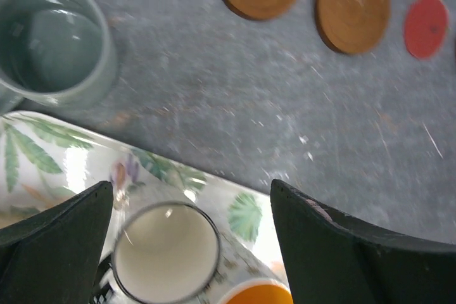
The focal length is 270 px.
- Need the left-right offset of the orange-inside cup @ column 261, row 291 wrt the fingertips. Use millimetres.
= right by 56
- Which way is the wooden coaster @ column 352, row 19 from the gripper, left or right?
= right
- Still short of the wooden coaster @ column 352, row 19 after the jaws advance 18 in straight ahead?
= No
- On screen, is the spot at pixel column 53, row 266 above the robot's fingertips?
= No
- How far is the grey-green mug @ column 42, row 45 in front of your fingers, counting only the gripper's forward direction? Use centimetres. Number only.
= 17.5
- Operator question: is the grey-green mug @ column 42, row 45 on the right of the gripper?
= No
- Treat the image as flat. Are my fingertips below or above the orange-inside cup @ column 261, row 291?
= Above
